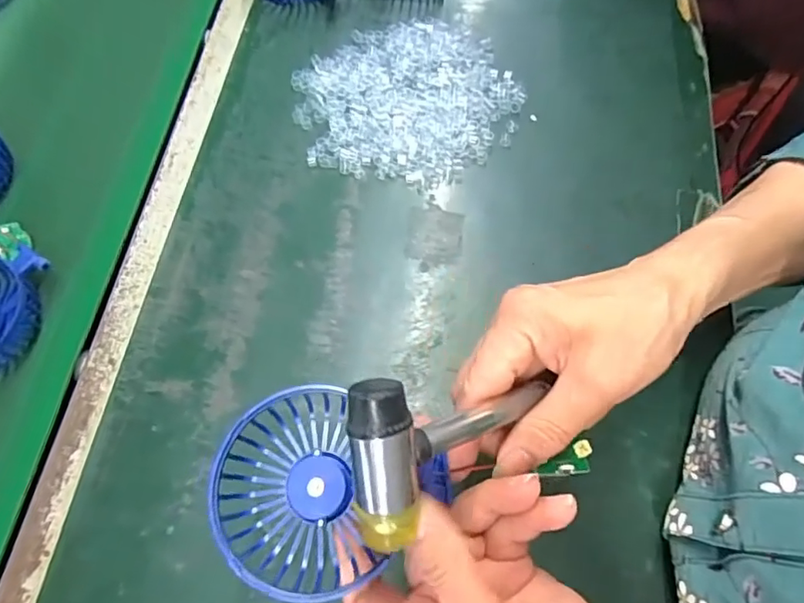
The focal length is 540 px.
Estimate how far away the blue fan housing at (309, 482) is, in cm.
24.8
